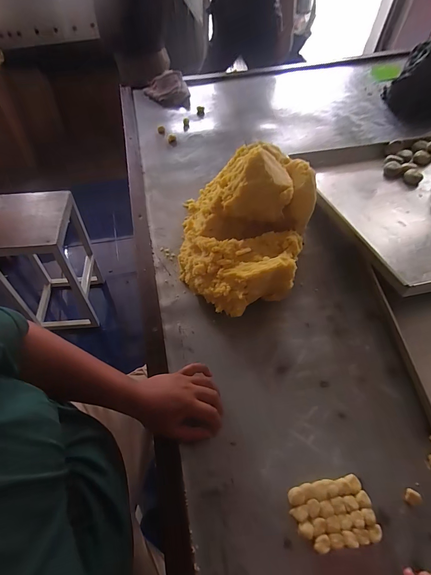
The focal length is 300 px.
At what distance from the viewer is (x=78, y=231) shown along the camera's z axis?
150.4cm

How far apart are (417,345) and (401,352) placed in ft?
0.10

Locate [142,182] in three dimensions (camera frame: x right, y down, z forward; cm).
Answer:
(-20.2, -27.0, 85.4)

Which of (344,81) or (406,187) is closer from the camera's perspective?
(406,187)

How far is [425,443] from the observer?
1.522ft

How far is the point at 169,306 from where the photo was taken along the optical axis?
1.999ft

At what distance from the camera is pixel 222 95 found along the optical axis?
4.048ft

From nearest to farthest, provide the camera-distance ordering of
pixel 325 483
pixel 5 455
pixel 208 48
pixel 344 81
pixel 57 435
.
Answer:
pixel 5 455
pixel 57 435
pixel 325 483
pixel 344 81
pixel 208 48

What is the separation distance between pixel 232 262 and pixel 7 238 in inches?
33.19

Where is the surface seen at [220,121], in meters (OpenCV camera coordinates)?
(0.004, -0.528, 1.105)

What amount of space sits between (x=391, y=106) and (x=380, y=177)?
0.43 metres

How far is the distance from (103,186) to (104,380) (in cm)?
190.3

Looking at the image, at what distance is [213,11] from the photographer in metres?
1.85

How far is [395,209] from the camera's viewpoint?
76.7cm

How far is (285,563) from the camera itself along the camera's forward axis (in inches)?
13.90

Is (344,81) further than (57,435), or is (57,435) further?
(344,81)

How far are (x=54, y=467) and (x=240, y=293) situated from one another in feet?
1.26

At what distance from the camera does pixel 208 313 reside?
1.954ft

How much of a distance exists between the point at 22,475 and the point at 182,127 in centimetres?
106.0

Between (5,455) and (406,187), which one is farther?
(406,187)

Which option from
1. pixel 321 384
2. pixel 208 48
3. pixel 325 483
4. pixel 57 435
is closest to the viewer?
pixel 57 435

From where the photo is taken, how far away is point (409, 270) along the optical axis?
638 mm

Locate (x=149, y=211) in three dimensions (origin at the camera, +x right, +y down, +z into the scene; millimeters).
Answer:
(-176, -185, 811)
